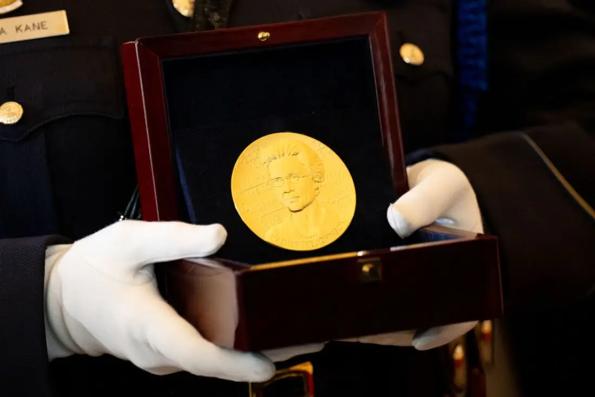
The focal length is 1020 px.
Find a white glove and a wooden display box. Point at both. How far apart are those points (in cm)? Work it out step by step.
White glove: pixel (134, 303), depth ≈ 58.7 cm
Wooden display box: pixel (331, 111), depth ≈ 67.2 cm
Difference in the image plane ≈ 16.5 cm
Depth difference = 67.2 − 58.7 = 8.5 cm
Total distance = √(difference in the image plane² + depth difference²) = √(16.5² + 8.5²) = 18.6 cm
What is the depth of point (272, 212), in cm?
63.5
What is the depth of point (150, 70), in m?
0.623
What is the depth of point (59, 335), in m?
0.627
